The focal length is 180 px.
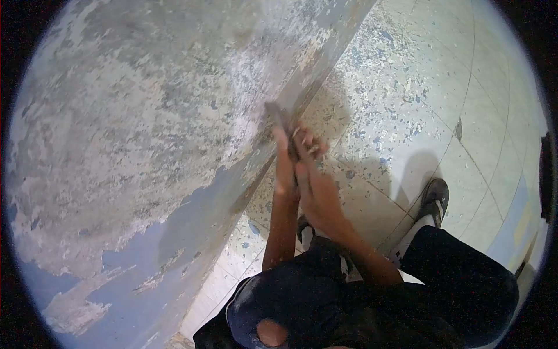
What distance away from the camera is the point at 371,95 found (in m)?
0.409

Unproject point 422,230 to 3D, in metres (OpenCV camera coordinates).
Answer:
(0.378, 0.140, 0.349)

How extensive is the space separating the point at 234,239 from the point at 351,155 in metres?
0.482

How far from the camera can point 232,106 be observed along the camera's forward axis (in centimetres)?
19.0

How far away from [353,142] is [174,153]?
0.430m

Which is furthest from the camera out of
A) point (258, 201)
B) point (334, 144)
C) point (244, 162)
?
point (258, 201)

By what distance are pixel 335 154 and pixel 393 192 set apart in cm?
20.7

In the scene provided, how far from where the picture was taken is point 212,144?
20.3 centimetres

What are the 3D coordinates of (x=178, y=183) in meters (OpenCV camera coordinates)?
(-0.116, 0.007, 0.183)

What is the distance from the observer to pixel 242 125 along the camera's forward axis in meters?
0.242

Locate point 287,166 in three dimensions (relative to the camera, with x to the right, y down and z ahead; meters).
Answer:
(0.012, -0.019, 0.281)

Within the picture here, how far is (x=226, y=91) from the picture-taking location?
162 mm

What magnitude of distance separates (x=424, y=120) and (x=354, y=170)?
27.6 centimetres

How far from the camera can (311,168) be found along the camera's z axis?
0.909ft

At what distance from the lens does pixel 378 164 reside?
1.445ft

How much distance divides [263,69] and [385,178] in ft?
1.401

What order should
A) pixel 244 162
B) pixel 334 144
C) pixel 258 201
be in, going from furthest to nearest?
pixel 258 201 → pixel 334 144 → pixel 244 162

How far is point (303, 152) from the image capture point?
0.285 metres

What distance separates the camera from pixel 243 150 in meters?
0.300

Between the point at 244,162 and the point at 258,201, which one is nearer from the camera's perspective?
the point at 244,162

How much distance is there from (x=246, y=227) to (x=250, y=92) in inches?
18.72

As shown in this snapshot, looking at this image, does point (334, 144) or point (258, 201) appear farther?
point (258, 201)
